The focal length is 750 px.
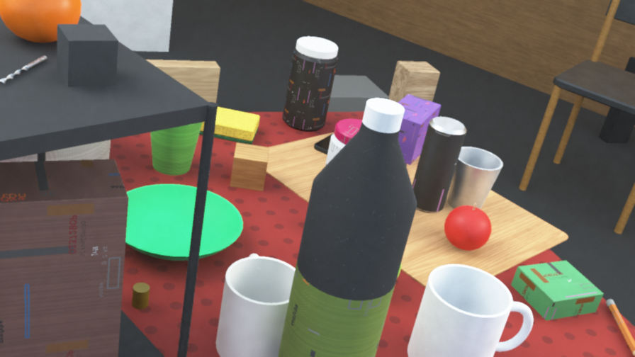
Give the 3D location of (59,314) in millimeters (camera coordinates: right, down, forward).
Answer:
(-211, 111, 612)

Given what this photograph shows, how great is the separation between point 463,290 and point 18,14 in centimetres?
52.1

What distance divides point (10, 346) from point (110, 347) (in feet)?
0.27

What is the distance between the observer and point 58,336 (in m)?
0.62

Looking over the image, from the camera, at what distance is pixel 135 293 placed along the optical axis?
2.576 feet

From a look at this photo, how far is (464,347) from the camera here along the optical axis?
747 mm

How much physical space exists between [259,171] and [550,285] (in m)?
0.41

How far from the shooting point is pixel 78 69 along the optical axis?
55.2 centimetres

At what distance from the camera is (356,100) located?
241.4 cm

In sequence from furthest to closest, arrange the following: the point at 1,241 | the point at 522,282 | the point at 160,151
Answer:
the point at 160,151 → the point at 522,282 → the point at 1,241

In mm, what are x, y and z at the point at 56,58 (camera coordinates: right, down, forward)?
(-209, -96, 599)

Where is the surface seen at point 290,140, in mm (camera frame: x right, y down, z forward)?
(-43, -62, 1222)

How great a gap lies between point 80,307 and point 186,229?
321 millimetres

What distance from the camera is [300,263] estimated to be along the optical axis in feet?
2.08

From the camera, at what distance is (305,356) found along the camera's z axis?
65.2 cm

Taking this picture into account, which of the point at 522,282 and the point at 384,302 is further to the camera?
the point at 522,282

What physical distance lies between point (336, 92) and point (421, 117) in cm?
122.0

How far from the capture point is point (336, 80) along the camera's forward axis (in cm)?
250.2

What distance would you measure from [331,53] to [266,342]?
0.60m

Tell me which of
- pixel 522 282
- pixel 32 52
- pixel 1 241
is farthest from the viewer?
pixel 522 282

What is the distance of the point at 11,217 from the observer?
552mm

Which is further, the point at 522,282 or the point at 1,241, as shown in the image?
the point at 522,282

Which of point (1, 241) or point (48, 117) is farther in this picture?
point (1, 241)
